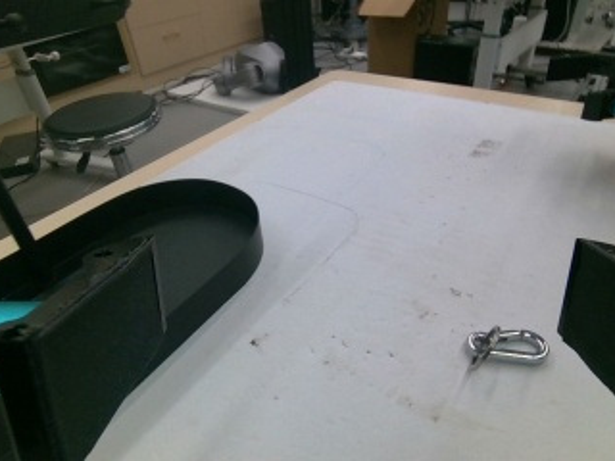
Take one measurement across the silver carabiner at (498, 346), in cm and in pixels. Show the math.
Physical span ≈ 4.9 cm
Edges: (467, 348), (546, 343)
Span in pixels = sqrt((546 - 467)^2 + (348 - 343)^2) = 79 px
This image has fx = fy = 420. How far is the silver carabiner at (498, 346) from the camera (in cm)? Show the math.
Distance from the camera = focal length * physical span / span in pixels = 420 * 4.9 / 79 = 26.1 cm
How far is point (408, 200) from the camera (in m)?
0.399
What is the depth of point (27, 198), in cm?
173.5
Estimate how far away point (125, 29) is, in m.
2.585
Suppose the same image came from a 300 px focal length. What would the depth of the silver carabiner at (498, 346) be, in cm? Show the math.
Distance from the camera = focal length * physical span / span in pixels = 300 * 4.9 / 79 = 18.6 cm
